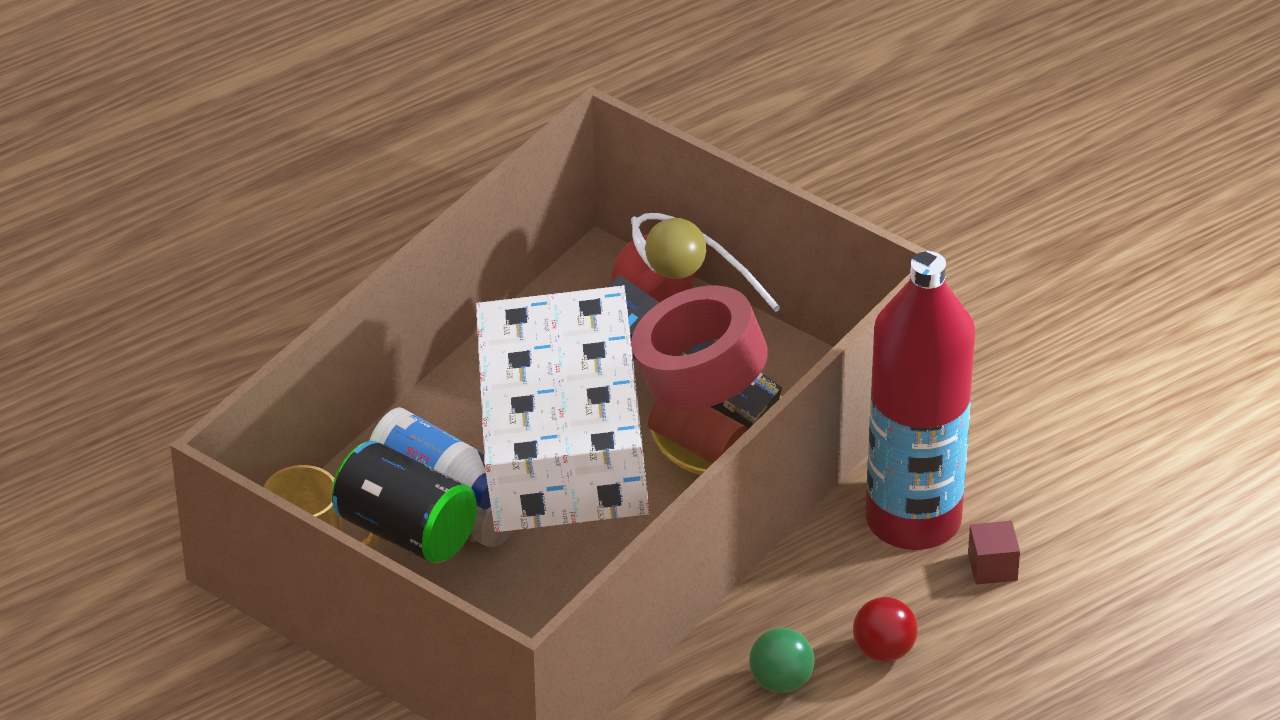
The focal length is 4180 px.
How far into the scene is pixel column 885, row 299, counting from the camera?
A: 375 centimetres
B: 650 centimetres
A
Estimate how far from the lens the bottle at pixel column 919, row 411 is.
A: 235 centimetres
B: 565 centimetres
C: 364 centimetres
C
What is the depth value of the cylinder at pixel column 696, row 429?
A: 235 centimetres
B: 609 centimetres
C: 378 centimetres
C
